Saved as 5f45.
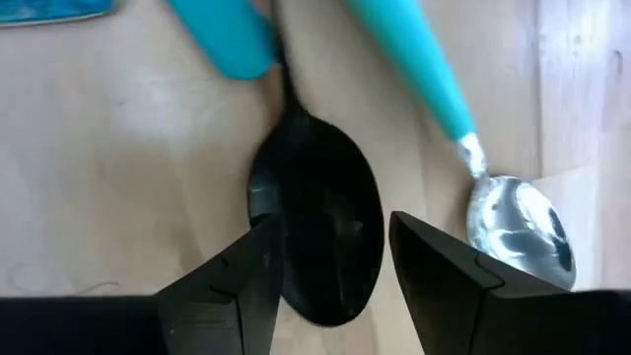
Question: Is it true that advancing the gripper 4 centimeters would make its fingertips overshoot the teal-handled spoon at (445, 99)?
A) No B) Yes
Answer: B

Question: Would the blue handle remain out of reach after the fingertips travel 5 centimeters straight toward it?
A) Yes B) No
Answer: A

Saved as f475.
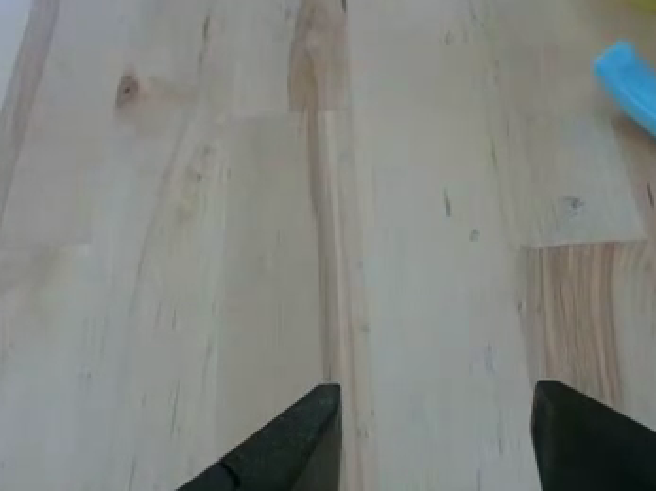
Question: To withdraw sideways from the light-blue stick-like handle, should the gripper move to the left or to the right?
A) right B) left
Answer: B

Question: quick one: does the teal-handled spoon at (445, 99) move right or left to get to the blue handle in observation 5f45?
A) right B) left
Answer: B

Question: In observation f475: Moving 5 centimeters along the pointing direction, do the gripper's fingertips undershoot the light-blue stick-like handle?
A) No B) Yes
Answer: B

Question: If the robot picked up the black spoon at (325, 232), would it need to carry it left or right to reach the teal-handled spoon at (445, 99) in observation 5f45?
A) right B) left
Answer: A

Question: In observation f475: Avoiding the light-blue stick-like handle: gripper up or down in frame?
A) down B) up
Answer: A

